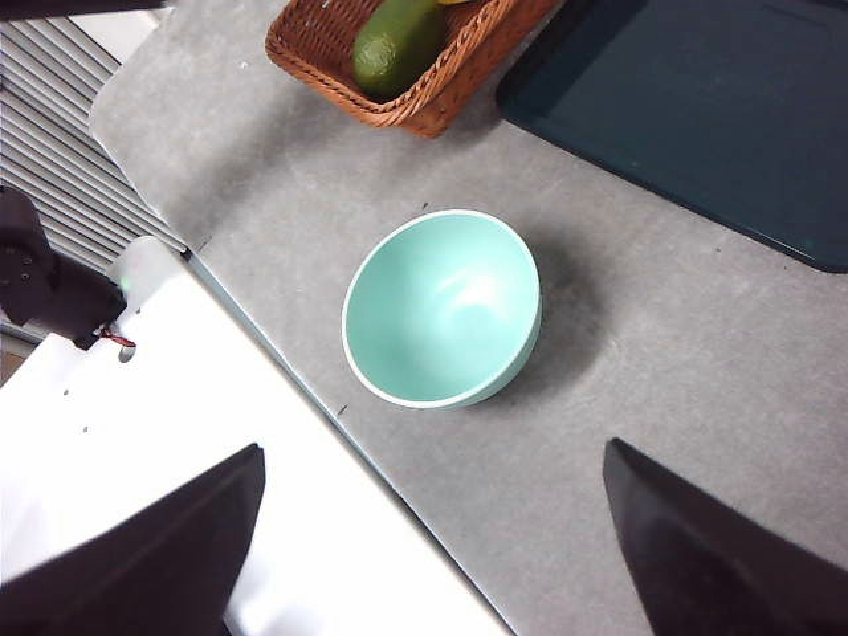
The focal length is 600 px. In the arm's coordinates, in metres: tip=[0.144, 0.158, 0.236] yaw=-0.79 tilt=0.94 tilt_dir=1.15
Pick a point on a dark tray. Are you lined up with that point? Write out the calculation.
Dark tray: pixel (704, 105)
Going straight down, the gripper lands at: (624, 560)
Offset right in the image ~ 0.084 m
Offset up in the image ~ 0.256 m
Image right, in the arm's axes = (cos(yaw), sin(yaw)) = (cos(-0.79), sin(-0.79)) = (0.704, -0.710)
Image up, in the arm's axes = (-sin(yaw), cos(yaw)) = (0.710, 0.704)
Move = offset right * image right + offset up * image up = 0.084 * (0.704, -0.710) + 0.256 * (0.710, 0.704) = (0.241, 0.121) m
Target = tip + move = (0.144, 0.158) + (0.241, 0.121) = (0.385, 0.279) m
Length of the move = sqrt(0.241**2 + 0.121**2) = 0.270 m
Lined up (within 0.02 m)? 0.270 >= 0.02, so no
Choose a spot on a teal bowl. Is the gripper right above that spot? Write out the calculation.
Teal bowl: pixel (443, 308)
Going straight down, the gripper lands at: (624, 560)
Offset right in the image ~ -0.091 m
Offset up in the image ~ 0.154 m
Image right, in the arm's axes = (cos(yaw), sin(yaw)) = (cos(-0.79), sin(-0.79)) = (0.704, -0.710)
Image up, in the arm's axes = (-sin(yaw), cos(yaw)) = (0.710, 0.704)
Move = offset right * image right + offset up * image up = -0.091 * (0.704, -0.710) + 0.154 * (0.710, 0.704) = (0.045, 0.173) m
Target = tip + move = (0.144, 0.158) + (0.045, 0.173) = (0.189, 0.331) m
Length of the move = sqrt(0.045**2 + 0.173**2) = 0.179 m
Lined up (within 0.02 m)? 0.179 >= 0.02, so no
